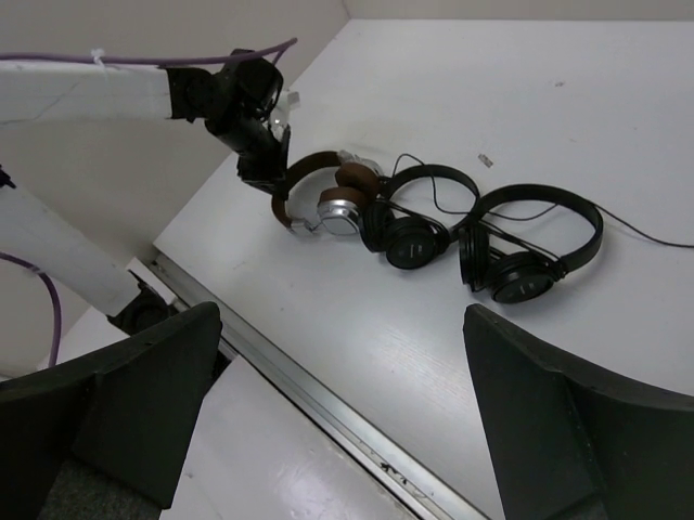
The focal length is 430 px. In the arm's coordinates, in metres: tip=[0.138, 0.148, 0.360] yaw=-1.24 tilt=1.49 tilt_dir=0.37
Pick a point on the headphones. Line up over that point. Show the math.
Headphones: pixel (516, 276)
Where the gripper would land: (506, 466)
Gap right in the picture: about 0.052 m
Gap up in the picture: about 0.164 m
Picture right, in the arm's axes = (cos(yaw), sin(yaw)) = (cos(-1.24), sin(-1.24)) = (0.325, -0.946)
Picture up, in the arm's axes = (-sin(yaw), cos(yaw)) = (0.946, 0.325)
Move = gap right * picture right + gap up * picture up = 0.052 * (0.325, -0.946) + 0.164 * (0.946, 0.325) = (0.172, 0.004) m
Goal = tip + move = (0.138, 0.148) + (0.172, 0.004) = (0.310, 0.152) m
Length of the move = sqrt(0.172^2 + 0.004^2) = 0.172 m
Lined up before moving (within 0.02 m)? 0.172 >= 0.02, so no
